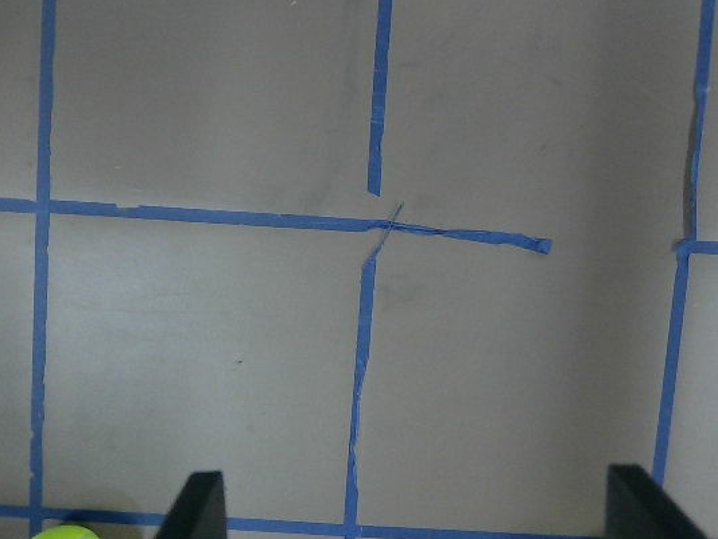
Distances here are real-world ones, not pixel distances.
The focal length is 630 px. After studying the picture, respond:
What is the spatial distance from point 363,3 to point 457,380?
28.8cm

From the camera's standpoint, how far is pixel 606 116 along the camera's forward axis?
0.46 metres

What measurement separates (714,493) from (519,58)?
36.7 centimetres

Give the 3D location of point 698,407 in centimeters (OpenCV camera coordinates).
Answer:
(26.1, 10.6, 48.0)

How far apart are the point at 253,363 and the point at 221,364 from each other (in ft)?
0.08

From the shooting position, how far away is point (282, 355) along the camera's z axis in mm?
474

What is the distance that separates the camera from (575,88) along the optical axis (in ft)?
1.50

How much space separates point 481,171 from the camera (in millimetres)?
462

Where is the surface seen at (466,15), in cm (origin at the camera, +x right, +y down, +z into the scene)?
(7.8, -18.5, 45.1)

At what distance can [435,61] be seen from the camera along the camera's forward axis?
0.45m

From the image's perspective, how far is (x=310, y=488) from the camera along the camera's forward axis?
1.586 feet

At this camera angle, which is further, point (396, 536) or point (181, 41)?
point (396, 536)

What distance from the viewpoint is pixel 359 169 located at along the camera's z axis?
0.46 metres

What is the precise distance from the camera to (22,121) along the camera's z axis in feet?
1.50

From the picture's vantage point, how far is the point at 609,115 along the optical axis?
45.9 centimetres

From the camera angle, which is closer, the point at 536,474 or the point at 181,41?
the point at 181,41

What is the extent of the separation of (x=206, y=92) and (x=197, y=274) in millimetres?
134

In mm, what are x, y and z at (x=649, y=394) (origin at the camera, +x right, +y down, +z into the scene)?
(223, 95, 479)

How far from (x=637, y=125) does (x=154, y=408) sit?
419 mm

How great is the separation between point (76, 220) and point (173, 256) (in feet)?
0.25
